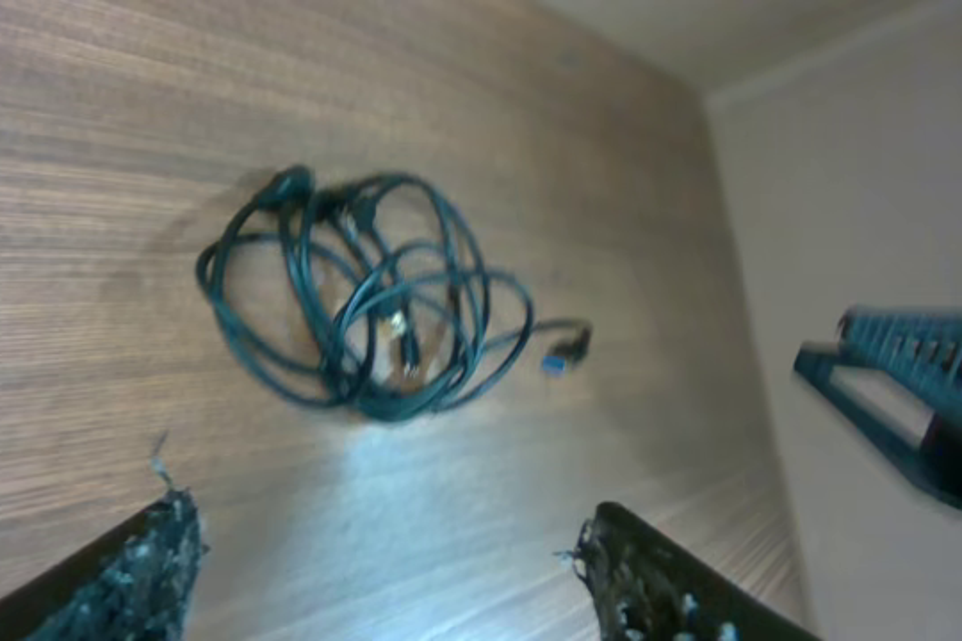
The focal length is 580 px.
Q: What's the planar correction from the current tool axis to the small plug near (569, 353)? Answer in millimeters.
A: Move 142 mm right and 168 mm down.
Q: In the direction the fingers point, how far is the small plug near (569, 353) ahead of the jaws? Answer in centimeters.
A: I'd say 35.9 cm.
